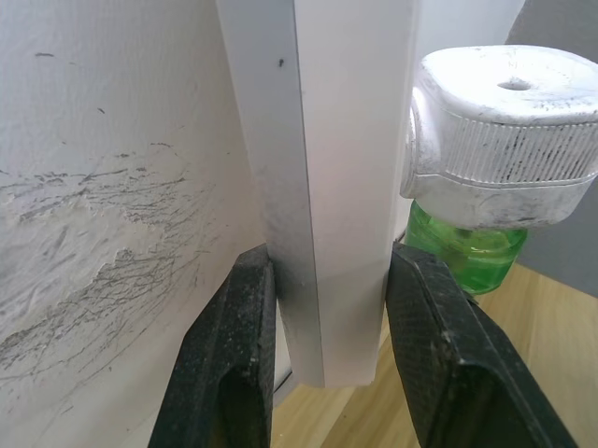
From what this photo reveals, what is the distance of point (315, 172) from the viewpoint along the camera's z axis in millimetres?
69

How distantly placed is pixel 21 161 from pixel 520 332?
48.6cm

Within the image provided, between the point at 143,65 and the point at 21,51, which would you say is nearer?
the point at 21,51

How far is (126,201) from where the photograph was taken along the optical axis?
4.10 inches

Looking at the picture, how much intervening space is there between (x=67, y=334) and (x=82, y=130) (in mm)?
65

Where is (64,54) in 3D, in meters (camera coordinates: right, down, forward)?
(-0.048, -0.035, 0.075)

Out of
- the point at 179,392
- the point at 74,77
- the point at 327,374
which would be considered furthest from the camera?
the point at 327,374

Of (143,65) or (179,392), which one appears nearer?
(179,392)

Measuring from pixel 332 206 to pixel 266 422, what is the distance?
0.042m

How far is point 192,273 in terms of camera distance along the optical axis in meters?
0.143

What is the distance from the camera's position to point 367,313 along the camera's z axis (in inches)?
3.51

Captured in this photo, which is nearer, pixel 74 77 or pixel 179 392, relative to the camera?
pixel 179 392

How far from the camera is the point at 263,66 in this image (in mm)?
60

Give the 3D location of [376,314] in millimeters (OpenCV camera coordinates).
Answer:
(19, 22, 89)

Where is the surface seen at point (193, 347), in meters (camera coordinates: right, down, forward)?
(-0.018, 0.022, 0.064)

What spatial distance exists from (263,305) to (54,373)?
8.9 centimetres

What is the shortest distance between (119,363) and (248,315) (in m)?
0.095

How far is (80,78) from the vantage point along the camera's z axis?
3.14 inches

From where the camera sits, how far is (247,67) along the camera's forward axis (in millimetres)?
61

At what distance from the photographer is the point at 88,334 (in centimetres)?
11.8

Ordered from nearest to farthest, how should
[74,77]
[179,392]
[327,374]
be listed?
[179,392] < [74,77] < [327,374]

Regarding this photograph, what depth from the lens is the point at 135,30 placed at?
3.37 inches

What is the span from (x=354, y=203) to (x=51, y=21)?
6.9cm
